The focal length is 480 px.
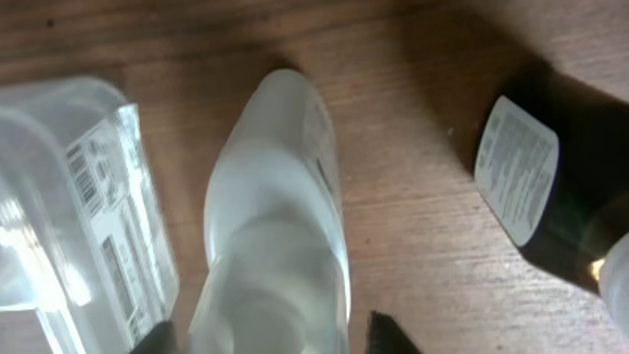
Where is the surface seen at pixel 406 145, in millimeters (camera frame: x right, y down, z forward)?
(36, -13, 201)

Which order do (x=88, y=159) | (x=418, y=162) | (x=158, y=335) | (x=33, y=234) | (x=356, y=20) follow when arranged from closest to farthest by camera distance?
(x=158, y=335), (x=33, y=234), (x=88, y=159), (x=356, y=20), (x=418, y=162)

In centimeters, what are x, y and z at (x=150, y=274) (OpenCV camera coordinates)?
(-6.4, 3.8, 18.2)

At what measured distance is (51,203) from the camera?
0.119m

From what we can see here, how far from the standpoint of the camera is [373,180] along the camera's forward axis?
207mm

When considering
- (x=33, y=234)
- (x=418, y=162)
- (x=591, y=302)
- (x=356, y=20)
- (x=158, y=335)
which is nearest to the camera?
(x=158, y=335)

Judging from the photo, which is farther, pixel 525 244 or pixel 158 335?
pixel 525 244

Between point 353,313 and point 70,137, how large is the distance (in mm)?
153

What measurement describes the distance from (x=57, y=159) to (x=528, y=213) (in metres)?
0.135

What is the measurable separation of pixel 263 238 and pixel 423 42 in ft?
0.356

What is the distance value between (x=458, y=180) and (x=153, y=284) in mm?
130

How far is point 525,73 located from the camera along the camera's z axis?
0.189m

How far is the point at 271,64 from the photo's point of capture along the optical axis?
18.8 centimetres

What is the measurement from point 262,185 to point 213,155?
8.7 cm

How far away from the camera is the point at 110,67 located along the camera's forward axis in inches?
7.43

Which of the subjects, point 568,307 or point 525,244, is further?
point 568,307

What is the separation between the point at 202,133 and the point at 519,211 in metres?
0.121

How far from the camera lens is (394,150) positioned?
0.202 metres

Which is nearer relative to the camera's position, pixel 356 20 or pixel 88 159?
pixel 88 159

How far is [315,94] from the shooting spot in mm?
189

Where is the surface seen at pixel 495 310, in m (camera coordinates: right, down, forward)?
(0.082, 0.061, 0.232)

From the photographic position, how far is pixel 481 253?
0.722 ft

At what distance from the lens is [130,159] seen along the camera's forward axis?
0.578 ft
